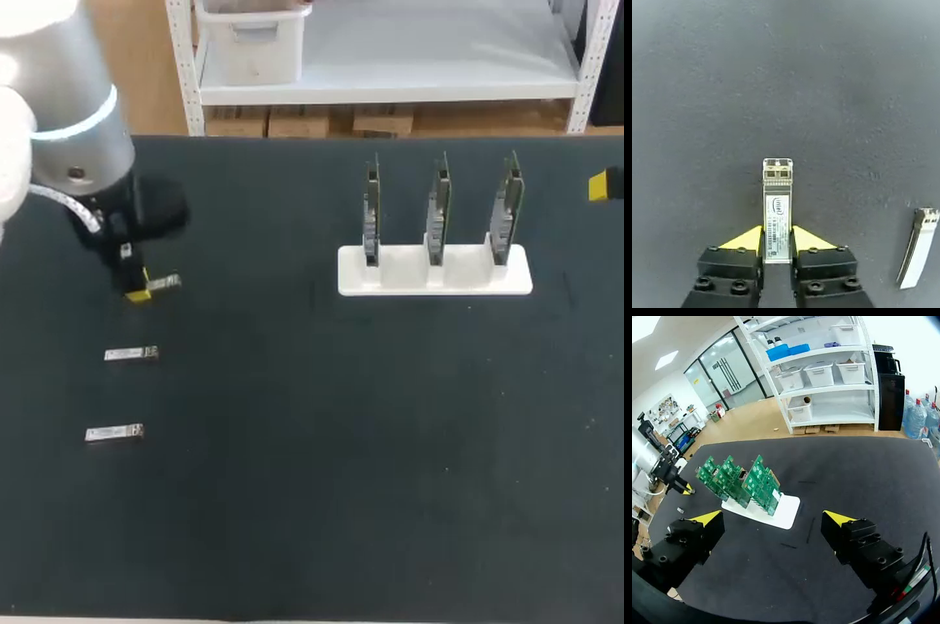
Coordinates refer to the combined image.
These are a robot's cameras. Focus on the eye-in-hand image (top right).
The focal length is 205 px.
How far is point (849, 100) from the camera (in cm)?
11.2
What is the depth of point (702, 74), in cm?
12.0
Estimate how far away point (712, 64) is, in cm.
12.0
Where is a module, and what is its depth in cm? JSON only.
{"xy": [777, 217], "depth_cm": 9.7}
